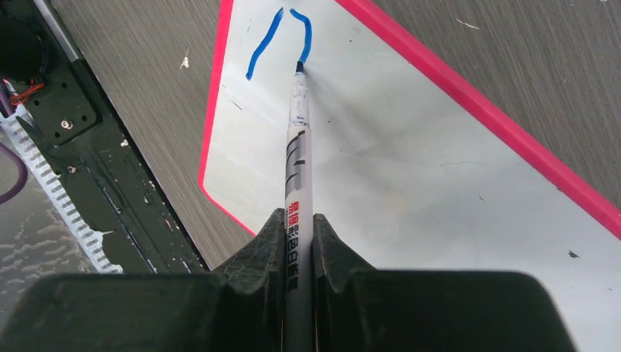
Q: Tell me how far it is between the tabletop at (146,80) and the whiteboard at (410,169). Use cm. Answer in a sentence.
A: In the real scene, the tabletop at (146,80) and the whiteboard at (410,169) are separated by 31.8 cm, point to point.
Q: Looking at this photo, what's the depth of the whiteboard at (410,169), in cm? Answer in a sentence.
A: From where the picture was taken, the whiteboard at (410,169) is about 15.0 cm away.
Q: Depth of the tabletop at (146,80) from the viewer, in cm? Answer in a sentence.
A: Relative to the camera, the tabletop at (146,80) sits at a depth of 34.8 cm.
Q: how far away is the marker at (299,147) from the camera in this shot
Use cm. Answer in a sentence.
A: Along the camera's viewing axis, the marker at (299,147) is 12.1 cm out.
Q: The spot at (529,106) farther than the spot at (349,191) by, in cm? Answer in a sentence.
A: Compared with the spot at (349,191), the spot at (529,106) is farther from the lens by 13.0 cm.
